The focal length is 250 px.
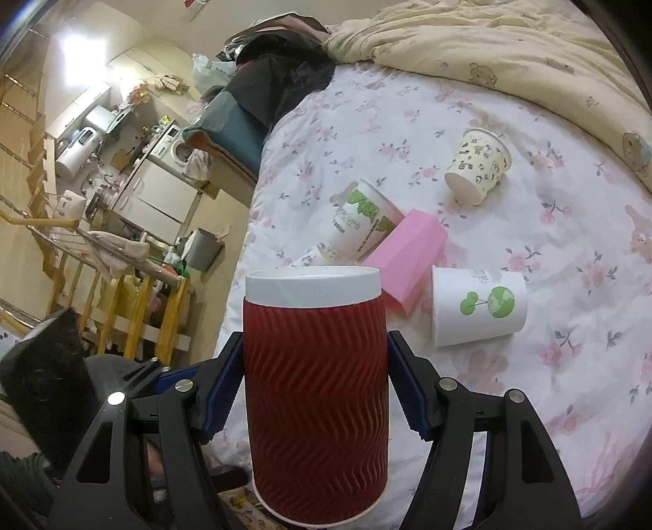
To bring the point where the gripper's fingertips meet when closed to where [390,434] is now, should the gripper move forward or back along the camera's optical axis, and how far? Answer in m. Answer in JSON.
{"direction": "forward", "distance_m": 0.066}

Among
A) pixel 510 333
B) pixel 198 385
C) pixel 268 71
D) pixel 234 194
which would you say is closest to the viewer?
pixel 198 385

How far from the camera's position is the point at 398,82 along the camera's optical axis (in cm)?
42.5

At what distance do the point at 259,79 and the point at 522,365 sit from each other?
91.8cm

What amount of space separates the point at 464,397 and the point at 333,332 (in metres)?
0.052

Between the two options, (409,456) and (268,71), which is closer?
(409,456)

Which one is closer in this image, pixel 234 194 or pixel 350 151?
pixel 350 151

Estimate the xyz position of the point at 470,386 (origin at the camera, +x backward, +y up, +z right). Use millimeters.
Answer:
(-174, -102, 137)

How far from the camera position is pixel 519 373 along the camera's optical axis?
0.150m

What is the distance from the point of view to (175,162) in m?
2.287

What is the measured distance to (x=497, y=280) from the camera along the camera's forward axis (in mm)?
156

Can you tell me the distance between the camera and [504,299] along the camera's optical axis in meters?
0.147

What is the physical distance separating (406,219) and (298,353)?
0.205 metres

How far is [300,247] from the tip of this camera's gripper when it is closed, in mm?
268

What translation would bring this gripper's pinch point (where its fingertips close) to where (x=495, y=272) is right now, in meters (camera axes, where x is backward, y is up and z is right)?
(-0.035, 0.036, 0.144)

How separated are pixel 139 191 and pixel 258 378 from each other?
2709 mm

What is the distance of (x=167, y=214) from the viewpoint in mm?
2228

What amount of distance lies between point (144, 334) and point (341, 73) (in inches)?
70.04

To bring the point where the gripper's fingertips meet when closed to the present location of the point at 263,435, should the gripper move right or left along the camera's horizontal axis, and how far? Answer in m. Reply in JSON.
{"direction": "left", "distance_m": 0.023}

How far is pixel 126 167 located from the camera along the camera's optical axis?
214.2cm

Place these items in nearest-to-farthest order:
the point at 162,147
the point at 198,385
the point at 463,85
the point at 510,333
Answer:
the point at 198,385
the point at 510,333
the point at 463,85
the point at 162,147

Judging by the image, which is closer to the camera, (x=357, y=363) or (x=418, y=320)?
(x=357, y=363)

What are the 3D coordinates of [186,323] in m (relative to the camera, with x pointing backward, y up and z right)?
(-1.541, -0.357, -0.891)

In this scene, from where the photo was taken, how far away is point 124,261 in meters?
1.182

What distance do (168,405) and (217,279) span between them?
5.032 feet

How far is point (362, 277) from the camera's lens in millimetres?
90

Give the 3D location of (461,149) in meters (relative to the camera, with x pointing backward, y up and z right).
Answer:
(-0.222, 0.136, 0.163)
